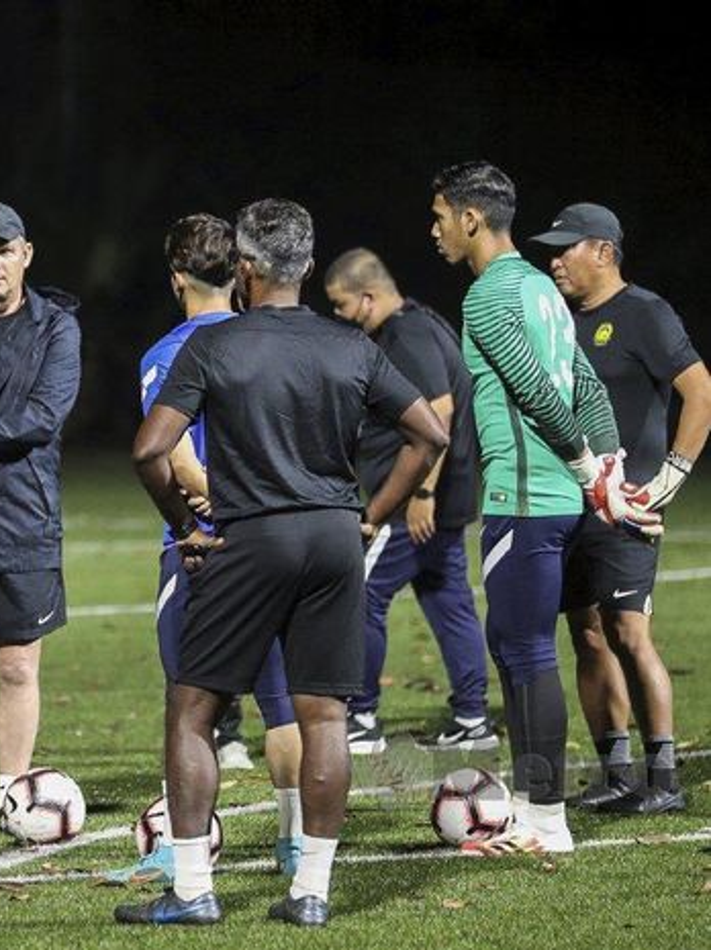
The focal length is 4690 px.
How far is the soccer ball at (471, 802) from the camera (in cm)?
1601.6
